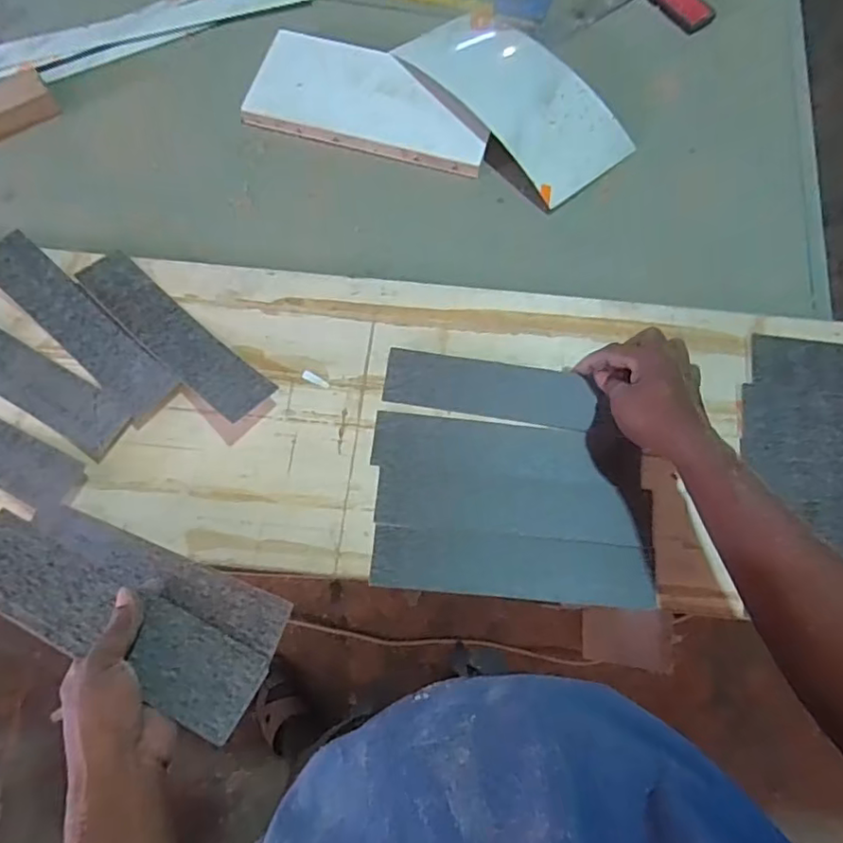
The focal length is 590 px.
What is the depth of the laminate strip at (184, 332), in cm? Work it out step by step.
Endpoints: (92, 265), (255, 408)
Real size: about 21.7 cm
Size in pixels = sqrt((255 - 92)^2 + (408 - 265)^2) = 217 px
Distance from the camera = focal length * real size / size in pixels = 590 * 21.7 / 217 = 59.0 cm
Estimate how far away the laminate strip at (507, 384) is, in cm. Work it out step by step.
Endpoints: (384, 383), (607, 413)
Real size: about 22.3 cm
Size in pixels = sqrt((607 - 384)^2 + (413 - 383)^2) = 225 px
Distance from the camera = focal length * real size / size in pixels = 590 * 22.3 / 225 = 58.5 cm
